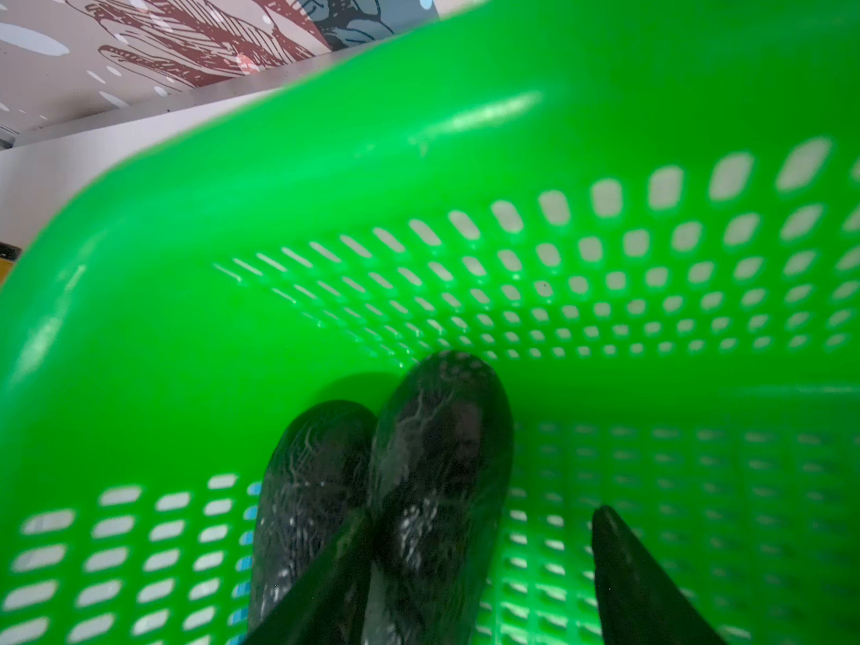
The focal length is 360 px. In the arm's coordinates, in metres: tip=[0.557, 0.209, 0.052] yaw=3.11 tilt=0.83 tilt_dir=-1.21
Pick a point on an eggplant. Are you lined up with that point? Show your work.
Eggplant: pixel (445, 435)
Spot straight below the gripper: (484, 525)
Error right in the picture ≈ -0.002 m
Error up in the picture ≈ 0.021 m
Picture right, in the arm's axes = (cos(yaw), sin(yaw)) = (cos(3.11), sin(3.11)) = (-1.000, 0.032)
Picture up, in the arm's axes = (-sin(yaw), cos(yaw)) = (-0.032, -1.000)
Move = error right × picture right + error up × picture up = -0.002 × (-1.000, 0.032) + 0.021 × (-0.032, -1.000) = (0.001, -0.021) m
Target = tip + move = (0.557, 0.209) + (0.001, -0.021) = (0.558, 0.188) m
Length of the move = √(0.001² + (-0.021)²) = 0.021 m
Lined up (within 0.02 m)? 0.021 ≥ 0.02, so no
